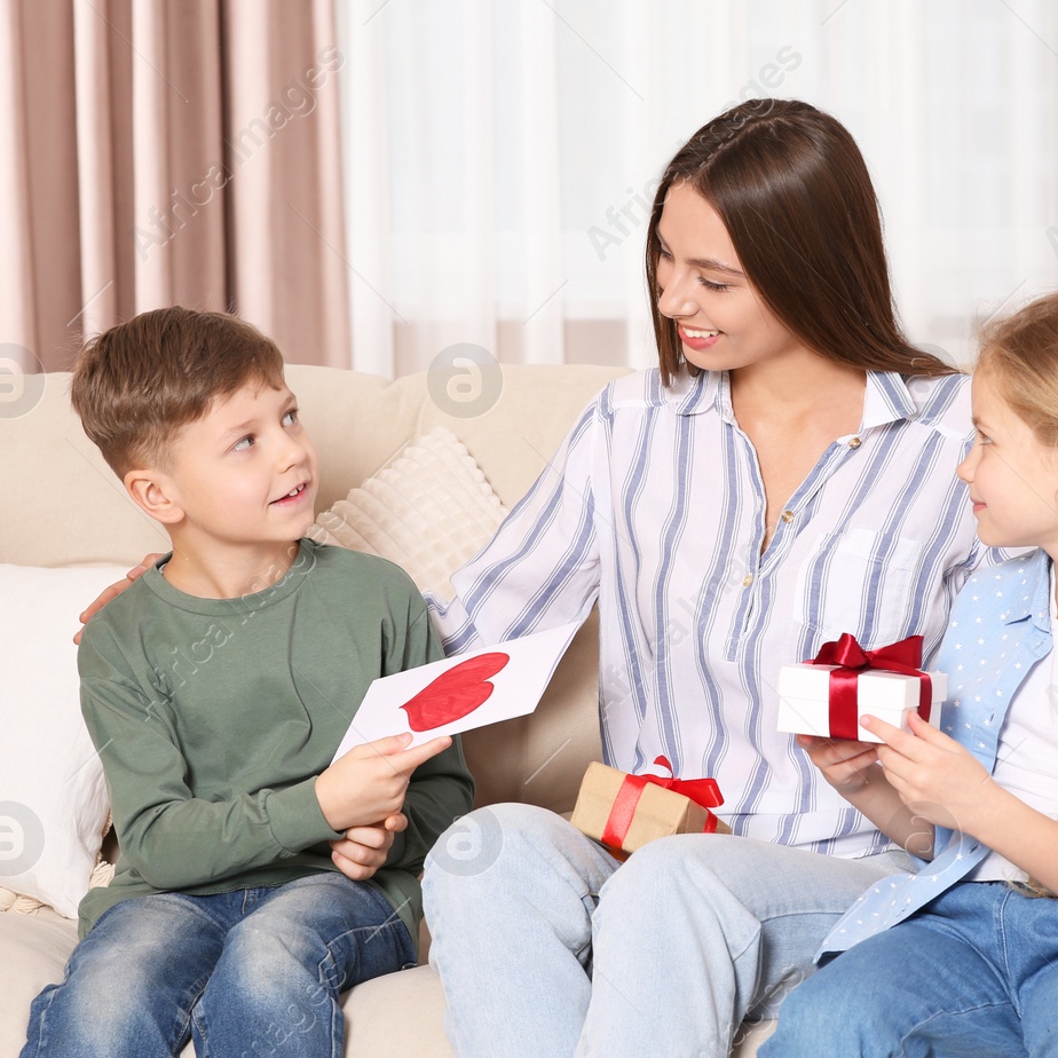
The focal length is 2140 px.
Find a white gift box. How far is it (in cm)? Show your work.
Location: (868, 689)
Opposite edges: (778, 700), (941, 696)
Apparent span = √((941 − 778)² + (700 − 696)²) = 163 px
True span ≈ 11.6 cm
Distance = focal length × true span ÷ apparent span = 2140 × 11.6 ÷ 163 = 152.3 cm
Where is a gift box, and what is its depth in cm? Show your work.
Location: (857, 689)
Opposite edges: (778, 700), (942, 677)
Apparent span = √((942 − 778)² + (700 − 677)²) = 166 px
True span ≈ 11.8 cm
Distance = focal length × true span ÷ apparent span = 2140 × 11.8 ÷ 166 = 152.1 cm
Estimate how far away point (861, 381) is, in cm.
180.3
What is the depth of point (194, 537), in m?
1.76
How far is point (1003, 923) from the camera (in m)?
1.54
